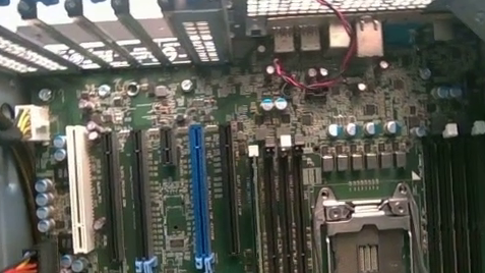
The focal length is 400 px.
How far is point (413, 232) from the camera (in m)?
0.284
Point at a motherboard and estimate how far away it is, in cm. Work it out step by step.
Location: (203, 192)
Endpoints: (38, 229), (481, 203)
Span in pixels = √((481 - 38)² + (229 - 203)²) = 444 px
Real span ≈ 31.2 cm
Distance = focal length · real span / span in pixels = 400 · 31.2 / 444 = 28.1 cm
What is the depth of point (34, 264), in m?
0.258
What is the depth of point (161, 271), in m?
0.285
